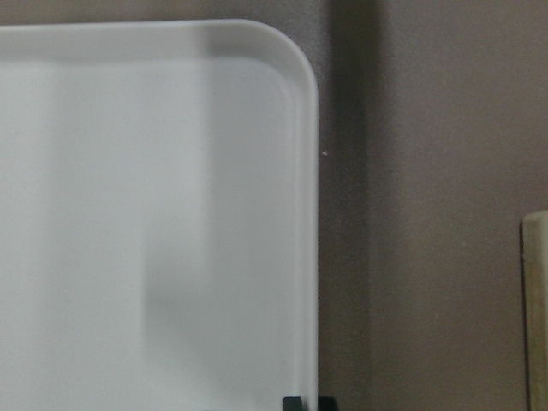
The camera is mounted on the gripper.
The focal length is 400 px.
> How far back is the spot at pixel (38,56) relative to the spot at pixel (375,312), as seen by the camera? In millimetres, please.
24 mm
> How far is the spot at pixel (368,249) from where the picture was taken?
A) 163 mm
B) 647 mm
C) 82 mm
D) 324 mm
A)
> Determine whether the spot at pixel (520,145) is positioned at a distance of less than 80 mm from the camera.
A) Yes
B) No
B)
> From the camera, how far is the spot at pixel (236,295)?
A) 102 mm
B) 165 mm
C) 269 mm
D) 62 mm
B)
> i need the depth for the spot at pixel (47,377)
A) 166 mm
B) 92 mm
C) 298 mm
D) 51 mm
A)
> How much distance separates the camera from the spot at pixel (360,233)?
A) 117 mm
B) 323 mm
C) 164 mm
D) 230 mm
C)
